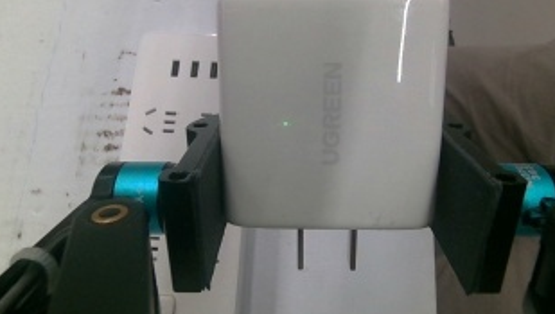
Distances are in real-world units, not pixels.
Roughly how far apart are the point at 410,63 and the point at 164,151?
0.688ft

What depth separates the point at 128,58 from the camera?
312 millimetres

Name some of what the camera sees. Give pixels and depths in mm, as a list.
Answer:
- power strip (178, 101): 272 mm
- charger (331, 108): 86 mm

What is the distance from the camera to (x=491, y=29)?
40.80 inches

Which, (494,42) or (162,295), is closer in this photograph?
(162,295)

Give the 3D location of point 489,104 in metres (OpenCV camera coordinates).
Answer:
(0.242, -0.059, 0.434)

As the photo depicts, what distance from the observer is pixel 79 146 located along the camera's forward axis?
297mm

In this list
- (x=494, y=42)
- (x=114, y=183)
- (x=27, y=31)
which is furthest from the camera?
(x=494, y=42)

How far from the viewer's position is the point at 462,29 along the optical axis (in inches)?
40.90

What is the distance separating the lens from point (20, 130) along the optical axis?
0.988ft

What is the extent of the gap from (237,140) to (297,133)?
0.045ft

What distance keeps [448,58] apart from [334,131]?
43.7cm

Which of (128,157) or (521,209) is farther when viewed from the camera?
(128,157)

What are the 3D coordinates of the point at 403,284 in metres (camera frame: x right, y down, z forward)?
(0.086, 0.087, 0.267)

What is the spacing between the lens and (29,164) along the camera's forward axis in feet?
0.968

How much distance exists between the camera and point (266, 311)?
0.874ft

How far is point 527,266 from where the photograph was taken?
15.25 inches
